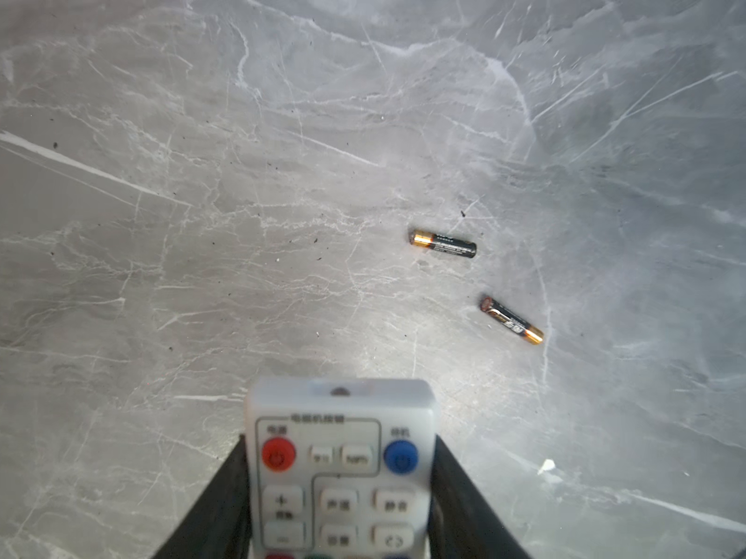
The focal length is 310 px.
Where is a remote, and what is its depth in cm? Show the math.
Pixel: (340, 439)
Edges: (249, 468), (431, 468)
Apparent size = 431 − 249 = 182 px
Actual size ≈ 4.4 cm
Depth = focal length × actual size ÷ apparent size = 310 × 4.4 ÷ 182 = 7.5 cm
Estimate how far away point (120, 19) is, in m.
0.204
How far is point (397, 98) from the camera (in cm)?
21.6
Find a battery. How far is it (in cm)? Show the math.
Pixel: (493, 307)
Edges: (481, 301), (542, 341)
Apparent size = √((542 − 481)² + (341 − 301)²) = 73 px
Actual size ≈ 4.7 cm
Depth = focal length × actual size ÷ apparent size = 310 × 4.7 ÷ 73 = 20.0 cm
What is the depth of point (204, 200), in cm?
20.4
